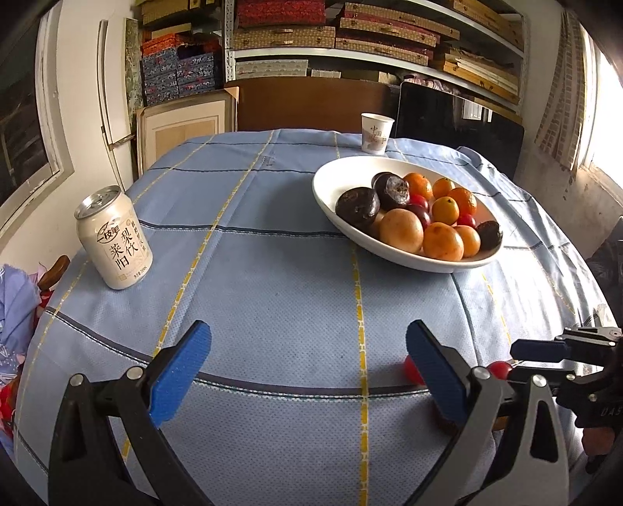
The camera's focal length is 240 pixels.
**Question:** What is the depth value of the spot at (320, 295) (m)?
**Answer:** 0.203 meters

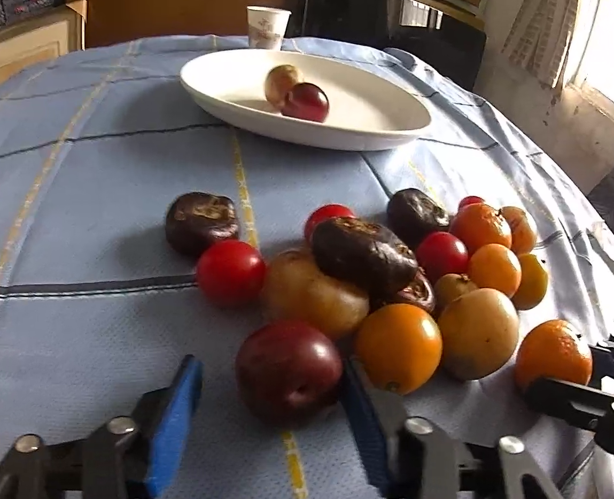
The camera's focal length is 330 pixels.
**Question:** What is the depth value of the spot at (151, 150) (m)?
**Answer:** 0.230 meters

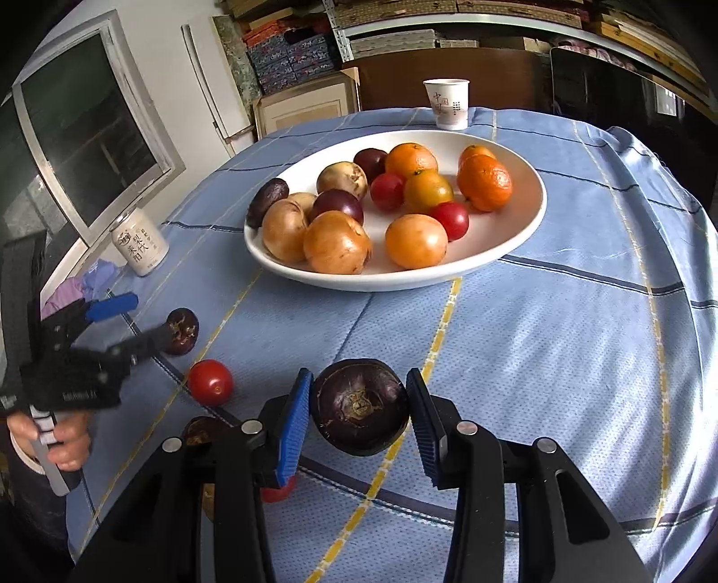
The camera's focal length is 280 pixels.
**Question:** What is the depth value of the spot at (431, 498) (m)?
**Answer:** 0.101 meters

